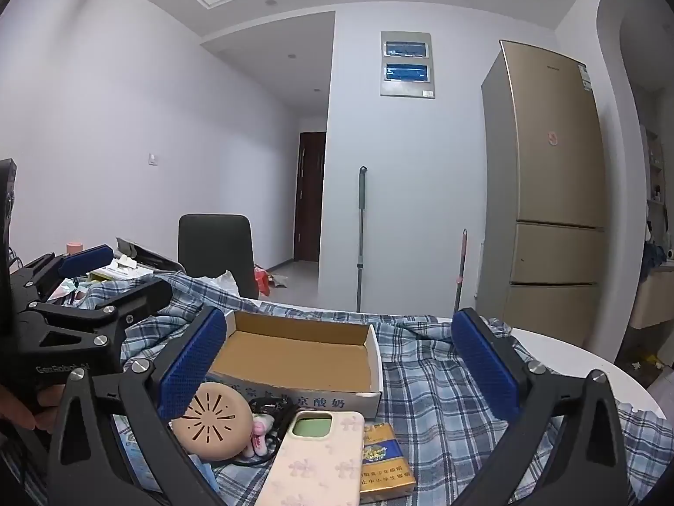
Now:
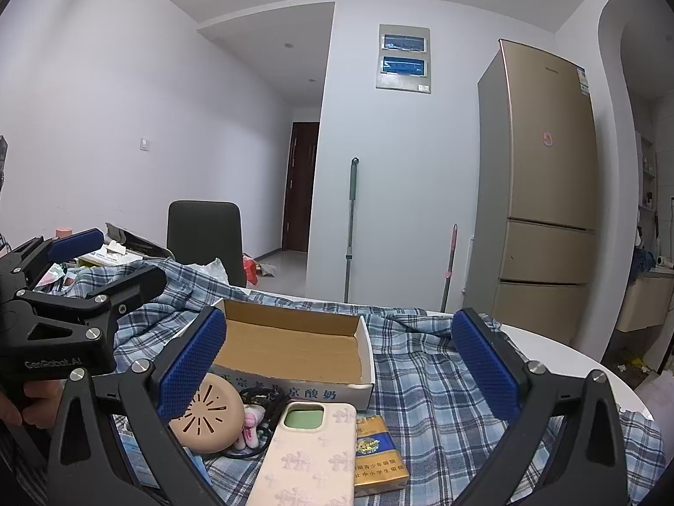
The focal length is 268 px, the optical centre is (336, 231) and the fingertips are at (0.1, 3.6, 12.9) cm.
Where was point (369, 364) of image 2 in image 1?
[378, 372]
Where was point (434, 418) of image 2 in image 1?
[443, 425]
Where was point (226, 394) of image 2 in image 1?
[235, 404]
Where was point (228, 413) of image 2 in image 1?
[237, 422]
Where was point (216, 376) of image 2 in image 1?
[226, 386]
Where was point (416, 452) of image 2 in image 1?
[424, 459]
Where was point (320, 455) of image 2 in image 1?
[326, 462]
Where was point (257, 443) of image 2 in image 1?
[265, 451]
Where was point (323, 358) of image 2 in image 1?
[331, 367]
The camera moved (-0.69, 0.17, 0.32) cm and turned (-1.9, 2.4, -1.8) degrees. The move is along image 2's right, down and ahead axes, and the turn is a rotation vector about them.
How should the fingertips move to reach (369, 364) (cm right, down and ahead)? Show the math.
Same point in image 1: (378, 372)
Lens distortion: too large to triangulate
Estimated depth ≈ 28.1 cm
Right of the camera ≈ 3.8 cm
Down from the camera ≈ 15.3 cm
Offset = (right, down, depth) − fingertips = (3.8, 15.3, 28.1) − (0.1, 3.6, 12.9) = (3.7, 11.7, 15.2) cm
Between the fingers? no
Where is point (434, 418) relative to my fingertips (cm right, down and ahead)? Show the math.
Same point in image 1: (443, 425)
Lens distortion: too large to triangulate
Estimated depth ≈ 21.7 cm
Right of the camera ≈ 10.3 cm
Down from the camera ≈ 19.7 cm
Offset = (right, down, depth) − fingertips = (10.3, 19.7, 21.7) − (0.1, 3.6, 12.9) = (10.2, 16.1, 8.8) cm
Between the fingers? no
